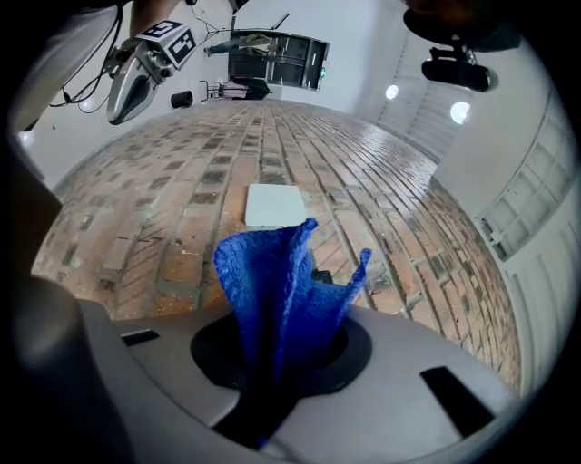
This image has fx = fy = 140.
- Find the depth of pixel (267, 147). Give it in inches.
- It's 14.6 inches away.
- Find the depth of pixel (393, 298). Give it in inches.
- It's 5.7 inches away.
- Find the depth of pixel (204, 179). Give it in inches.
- It's 9.3 inches away.
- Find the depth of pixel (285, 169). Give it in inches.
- It's 11.8 inches away.
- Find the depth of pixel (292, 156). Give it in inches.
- It's 13.9 inches away.
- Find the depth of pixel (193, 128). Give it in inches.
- It's 18.6 inches away.
